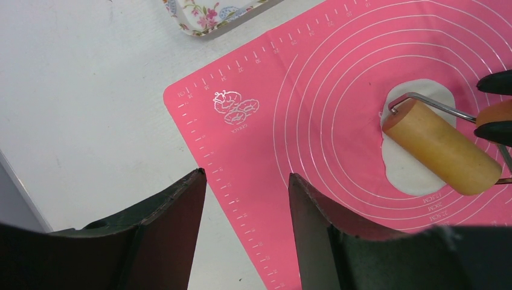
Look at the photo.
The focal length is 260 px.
Query: Of two statements, 'the dough at [413, 179] is left of the centre' and 'the dough at [413, 179] is right of the centre', which is true, the first or the second?
A. the first B. the second
Result: B.
Query: To keep clear of the dough at [413, 179], which way should the gripper head, left or right, from the camera's view?
A. left B. right
Result: A.
